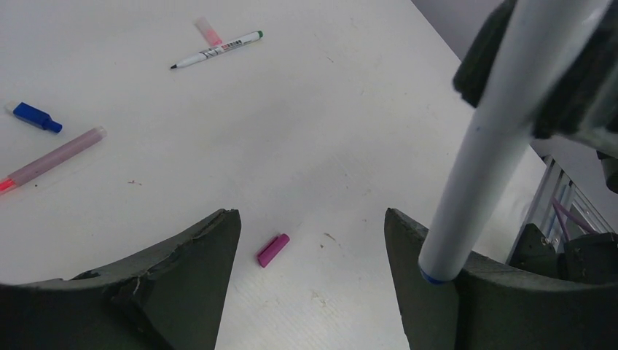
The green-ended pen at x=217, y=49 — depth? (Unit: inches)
15.1 in
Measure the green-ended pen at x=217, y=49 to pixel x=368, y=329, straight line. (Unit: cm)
37.3 cm
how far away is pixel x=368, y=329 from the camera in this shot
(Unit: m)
0.354 m
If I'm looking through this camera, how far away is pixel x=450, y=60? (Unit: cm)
61.4 cm
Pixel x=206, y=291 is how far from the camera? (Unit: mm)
109 mm
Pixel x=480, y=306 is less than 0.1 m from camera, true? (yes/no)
yes
